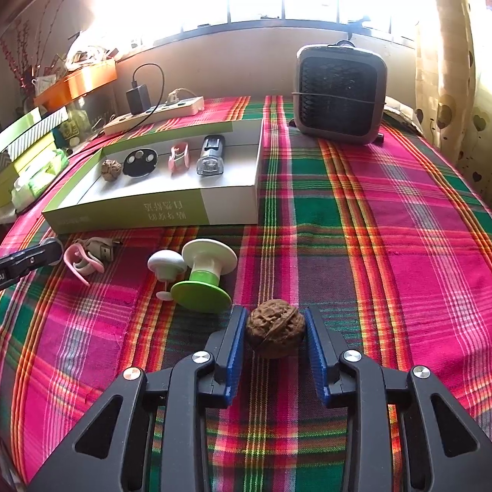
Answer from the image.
### Would getting the small grey heater @ <341, 79> to the wrinkly walnut @ <276, 325> involve moving it closer to the camera or farther from the camera?
closer

### Against the bright plaid cloth @ <381, 236> as a reference, what is the depth of the wrinkly walnut @ <276, 325> relative to the camera? Answer farther or closer.
closer

### So in this shot, is the wrinkly walnut @ <276, 325> right or left of the bright plaid cloth @ <381, 236>?
left

### Quick one: the wrinkly walnut @ <276, 325> narrower than 1.9 inches?
Yes.

### Moving the small grey heater @ <341, 79> toward the bright plaid cloth @ <381, 236>: up or down, as seen in the picture?
down

### Down or up in the picture: which way must the bright plaid cloth @ <381, 236> go to end up at the wrinkly walnut @ <276, 325>?
down

### To be horizontally centred in the wrist-camera photo, does the small grey heater @ <341, 79> need to move right or left?
left

